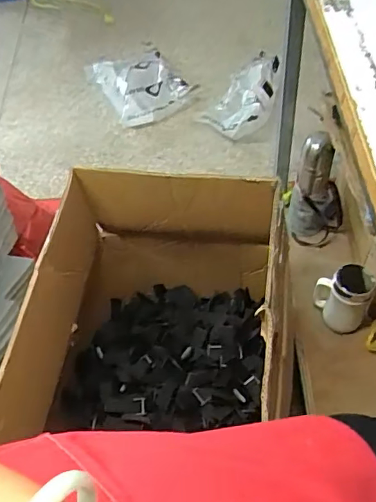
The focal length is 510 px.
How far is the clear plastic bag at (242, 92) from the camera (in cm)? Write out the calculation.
Opposite edges: (279, 58), (215, 130)
Actual size ≈ 30.9 cm
Size in pixels = sqrt((279 - 215)^2 + (130 - 58)^2) = 96 px
Distance = focal length * actual size / size in pixels = 510 * 30.9 / 96 = 164.2 cm
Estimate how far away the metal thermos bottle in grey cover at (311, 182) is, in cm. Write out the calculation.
Opposite edges: (314, 133), (314, 248)
Actual size ≈ 23.9 cm
Size in pixels = 248 - 133 = 115 px
Distance = focal length * actual size / size in pixels = 510 * 23.9 / 115 = 106.0 cm
